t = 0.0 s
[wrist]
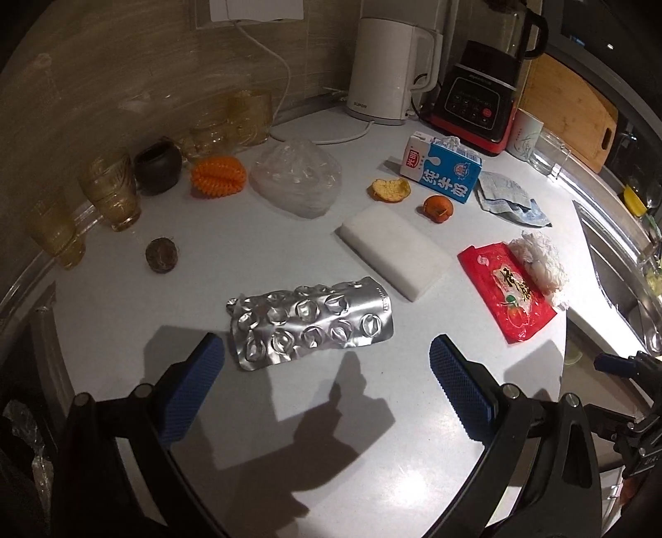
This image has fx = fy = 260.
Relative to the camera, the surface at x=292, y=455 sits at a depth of 13.2 cm.
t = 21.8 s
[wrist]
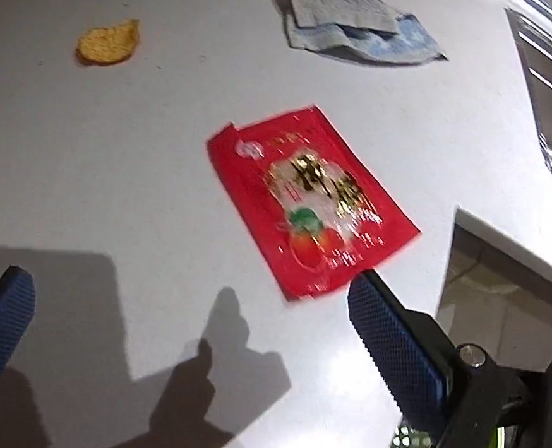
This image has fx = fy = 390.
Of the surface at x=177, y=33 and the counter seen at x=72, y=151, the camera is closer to the counter seen at x=72, y=151.
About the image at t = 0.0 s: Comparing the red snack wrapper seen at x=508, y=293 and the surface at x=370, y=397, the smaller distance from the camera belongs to the surface at x=370, y=397.
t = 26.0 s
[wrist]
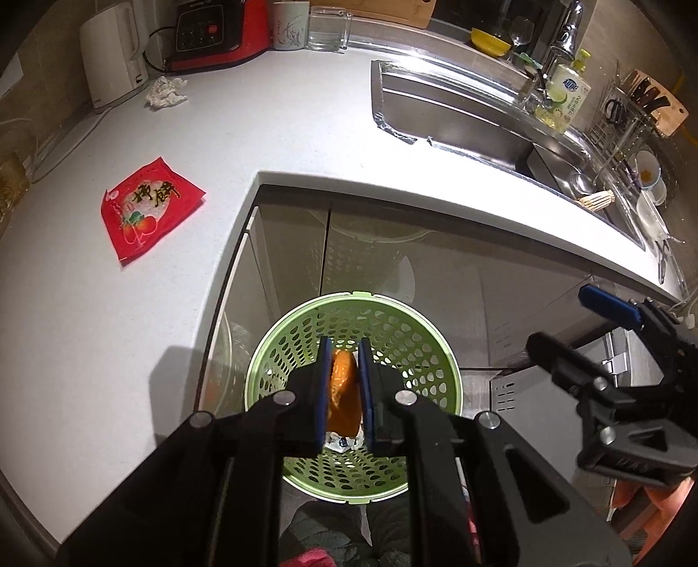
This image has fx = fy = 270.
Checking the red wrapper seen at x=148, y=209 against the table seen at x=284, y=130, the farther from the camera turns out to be the table.
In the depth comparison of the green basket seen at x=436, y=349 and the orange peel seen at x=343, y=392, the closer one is the orange peel.
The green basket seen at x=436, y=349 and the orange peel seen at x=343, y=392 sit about 27.2 cm from each other.
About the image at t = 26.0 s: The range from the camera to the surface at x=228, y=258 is 19.0 cm.
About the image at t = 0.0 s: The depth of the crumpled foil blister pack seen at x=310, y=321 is 17.6 cm.
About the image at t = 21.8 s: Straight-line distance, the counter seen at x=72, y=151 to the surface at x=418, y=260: 22.6 cm.
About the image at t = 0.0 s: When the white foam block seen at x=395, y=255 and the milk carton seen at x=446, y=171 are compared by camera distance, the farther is the milk carton.
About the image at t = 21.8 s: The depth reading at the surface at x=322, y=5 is 30.5 cm.
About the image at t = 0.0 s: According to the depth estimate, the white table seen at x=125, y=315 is 18.0 cm from the camera.
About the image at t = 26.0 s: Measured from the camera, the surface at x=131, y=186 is 19.2 cm away.
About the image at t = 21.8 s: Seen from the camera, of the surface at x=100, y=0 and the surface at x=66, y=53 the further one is the surface at x=100, y=0.
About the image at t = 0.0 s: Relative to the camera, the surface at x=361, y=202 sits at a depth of 29.3 cm.
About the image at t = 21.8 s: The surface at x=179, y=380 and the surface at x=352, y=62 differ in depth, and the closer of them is the surface at x=179, y=380.
